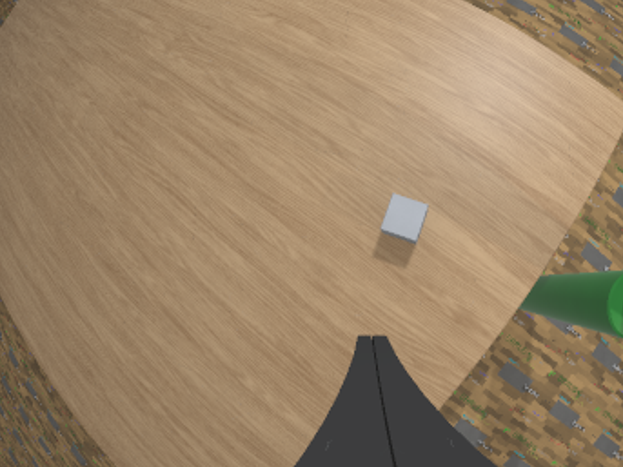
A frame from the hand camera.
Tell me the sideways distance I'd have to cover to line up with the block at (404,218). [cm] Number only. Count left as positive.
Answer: -5.2
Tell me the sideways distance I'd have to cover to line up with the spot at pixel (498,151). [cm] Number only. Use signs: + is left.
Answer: -18.0
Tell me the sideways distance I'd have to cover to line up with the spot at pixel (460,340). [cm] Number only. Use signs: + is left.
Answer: -12.5
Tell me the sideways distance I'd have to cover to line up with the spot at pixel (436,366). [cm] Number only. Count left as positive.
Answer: -9.7
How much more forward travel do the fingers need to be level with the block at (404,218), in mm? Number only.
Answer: 275
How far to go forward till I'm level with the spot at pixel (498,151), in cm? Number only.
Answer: 31.7
